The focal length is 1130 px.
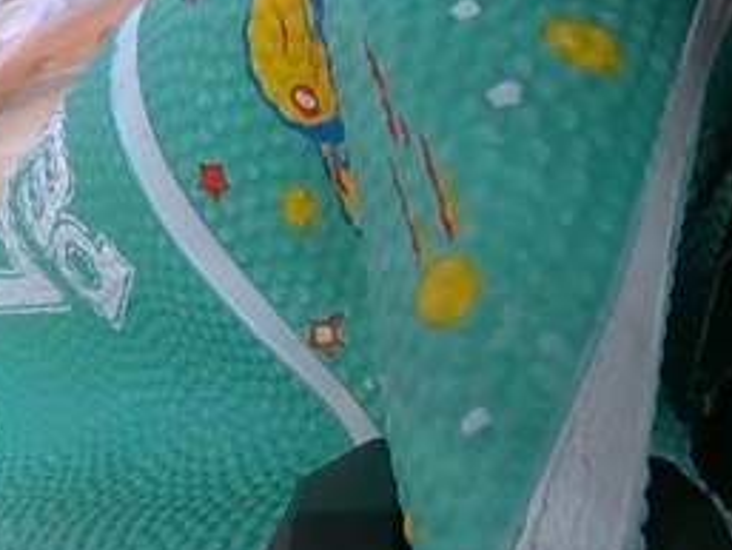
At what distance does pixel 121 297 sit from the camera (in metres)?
0.128

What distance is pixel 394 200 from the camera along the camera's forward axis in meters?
0.082

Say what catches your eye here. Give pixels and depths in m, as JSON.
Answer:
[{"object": "teal ball", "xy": [314, 334], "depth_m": 0.109}]

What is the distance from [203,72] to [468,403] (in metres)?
0.062

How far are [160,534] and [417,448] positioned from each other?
0.048 m

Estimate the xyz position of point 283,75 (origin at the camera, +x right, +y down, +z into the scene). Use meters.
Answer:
(-0.008, -0.019, 0.110)

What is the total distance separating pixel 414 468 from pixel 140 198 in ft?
0.214

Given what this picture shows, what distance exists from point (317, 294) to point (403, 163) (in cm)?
2.9

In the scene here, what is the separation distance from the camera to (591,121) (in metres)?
0.080

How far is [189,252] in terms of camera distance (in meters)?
0.119

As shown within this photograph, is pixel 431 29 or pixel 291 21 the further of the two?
pixel 291 21

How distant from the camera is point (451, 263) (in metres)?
0.074

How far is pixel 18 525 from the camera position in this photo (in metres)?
0.121

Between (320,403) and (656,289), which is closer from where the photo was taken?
(656,289)

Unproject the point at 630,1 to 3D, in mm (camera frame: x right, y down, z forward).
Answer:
(21, -21, 90)

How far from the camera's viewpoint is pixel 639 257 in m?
0.074

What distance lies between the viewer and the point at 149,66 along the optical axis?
4.91 inches

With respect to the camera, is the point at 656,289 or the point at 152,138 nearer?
the point at 656,289
